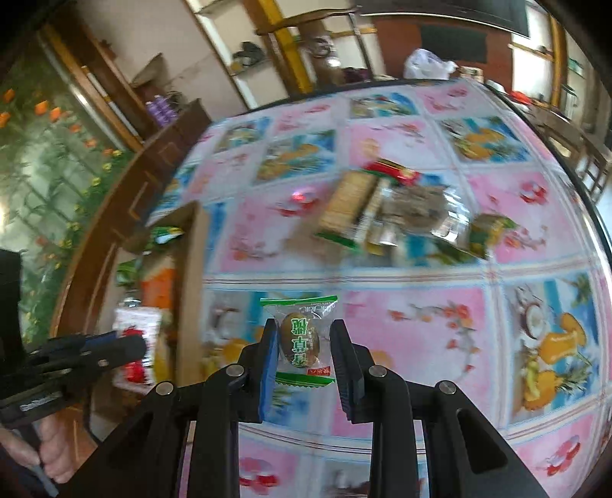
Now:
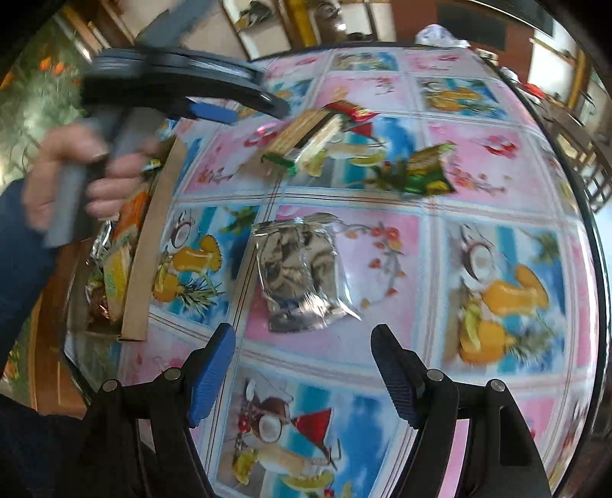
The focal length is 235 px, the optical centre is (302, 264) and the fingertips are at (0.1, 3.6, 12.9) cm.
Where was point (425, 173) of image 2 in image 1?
[484, 242]
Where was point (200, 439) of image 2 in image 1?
out of view
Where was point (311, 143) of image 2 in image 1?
[369, 217]
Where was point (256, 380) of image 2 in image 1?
[348, 471]
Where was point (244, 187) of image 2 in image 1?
[294, 268]
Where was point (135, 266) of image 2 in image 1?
[181, 358]
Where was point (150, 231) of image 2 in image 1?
[190, 317]
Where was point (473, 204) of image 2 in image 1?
[522, 264]
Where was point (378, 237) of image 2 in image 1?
[450, 317]
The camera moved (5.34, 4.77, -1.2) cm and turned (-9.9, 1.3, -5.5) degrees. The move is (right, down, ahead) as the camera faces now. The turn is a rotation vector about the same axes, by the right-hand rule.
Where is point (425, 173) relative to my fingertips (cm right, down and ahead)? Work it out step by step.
Match in image 1: (484, 242)
Lens distortion: too large to triangulate
Estimated depth ≈ 16.6 cm
Right of the camera ≈ 10.3 cm
Down from the camera ≈ -7.6 cm
Offset = (right, down, depth) − fingertips = (10.3, -7.6, 16.6) − (0.1, 3.6, 12.9) = (10.2, -11.2, 3.7) cm
Between the fingers? no
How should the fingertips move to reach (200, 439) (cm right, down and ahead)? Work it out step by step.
Match in image 1: out of view, so can't triangulate
Estimated depth ≈ 15.4 cm
Right of the camera ≈ -9.2 cm
Down from the camera ≈ 15.8 cm
Offset = (right, down, depth) − fingertips = (-9.2, 15.8, 15.4) − (0.1, 3.6, 12.9) = (-9.3, 12.2, 2.5) cm
Between the fingers? no
